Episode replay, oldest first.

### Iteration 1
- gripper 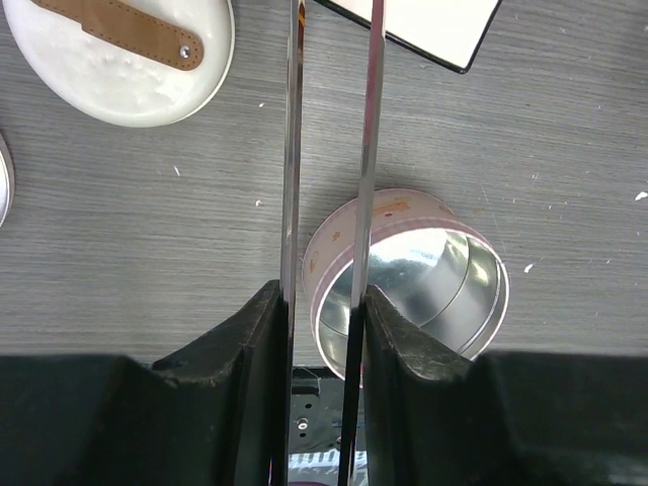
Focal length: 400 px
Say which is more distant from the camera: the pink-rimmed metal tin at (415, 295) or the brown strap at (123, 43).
The pink-rimmed metal tin
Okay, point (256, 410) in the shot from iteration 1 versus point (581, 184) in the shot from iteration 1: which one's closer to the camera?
Point (256, 410) in the shot from iteration 1

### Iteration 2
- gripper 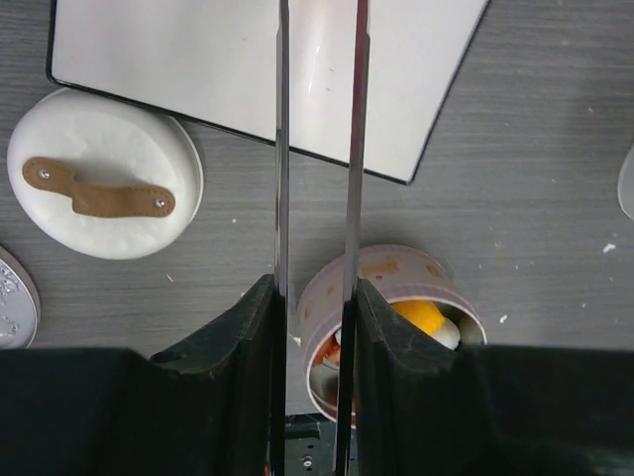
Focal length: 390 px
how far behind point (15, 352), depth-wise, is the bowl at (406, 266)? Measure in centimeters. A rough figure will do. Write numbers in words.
Twenty-four centimetres
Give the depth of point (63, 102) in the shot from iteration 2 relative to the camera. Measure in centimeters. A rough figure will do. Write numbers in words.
Twenty-one centimetres
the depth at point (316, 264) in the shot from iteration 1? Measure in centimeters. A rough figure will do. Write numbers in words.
Twenty-seven centimetres
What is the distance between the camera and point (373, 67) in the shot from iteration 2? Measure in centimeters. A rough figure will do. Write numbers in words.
Twenty-two centimetres
